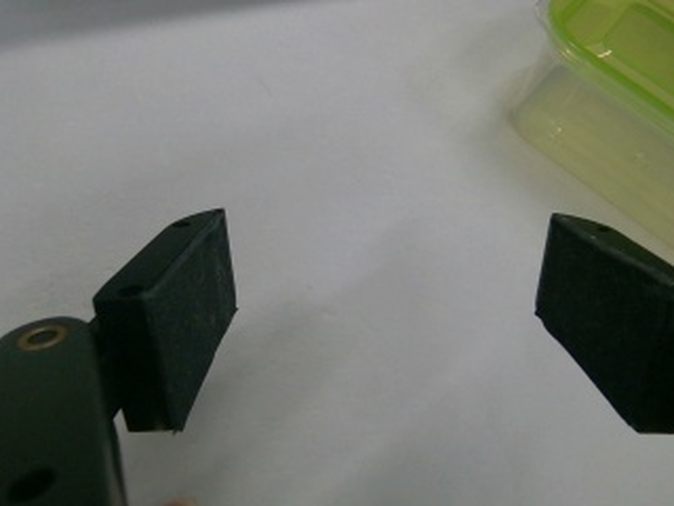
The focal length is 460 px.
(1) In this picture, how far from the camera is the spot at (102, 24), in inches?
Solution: about 7 in
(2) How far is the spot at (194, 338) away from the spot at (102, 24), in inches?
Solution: about 6 in
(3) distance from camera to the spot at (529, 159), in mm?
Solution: about 204 mm
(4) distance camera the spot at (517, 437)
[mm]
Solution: about 134 mm
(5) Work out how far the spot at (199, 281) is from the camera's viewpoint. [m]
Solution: about 0.09 m
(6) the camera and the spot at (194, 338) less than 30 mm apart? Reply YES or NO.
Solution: NO
